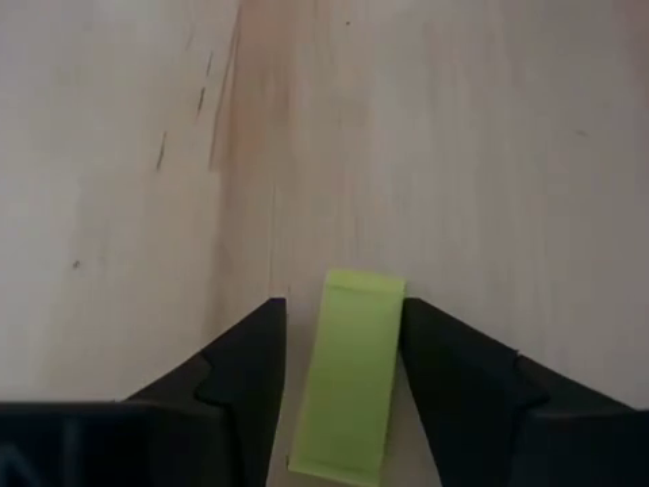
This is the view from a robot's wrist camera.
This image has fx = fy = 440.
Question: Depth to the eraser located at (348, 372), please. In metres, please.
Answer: 0.096 metres

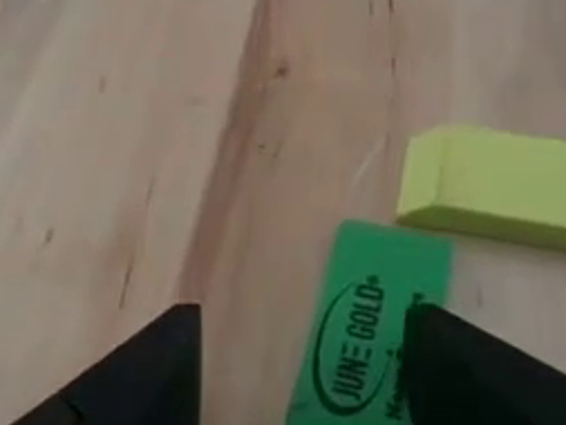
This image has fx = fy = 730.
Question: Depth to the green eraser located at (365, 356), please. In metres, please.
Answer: 0.116 metres

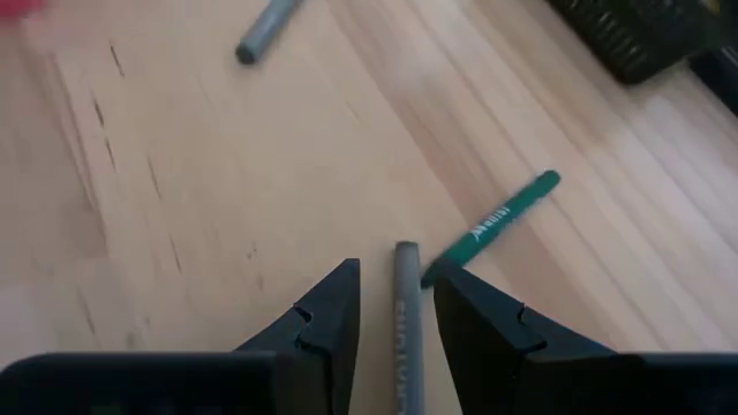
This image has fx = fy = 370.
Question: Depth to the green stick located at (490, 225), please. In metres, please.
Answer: 0.140 metres

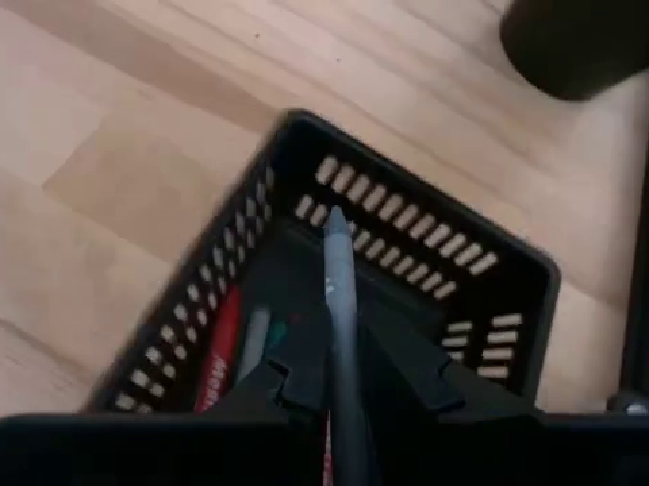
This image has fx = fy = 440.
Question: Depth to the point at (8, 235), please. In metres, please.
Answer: 0.158 metres

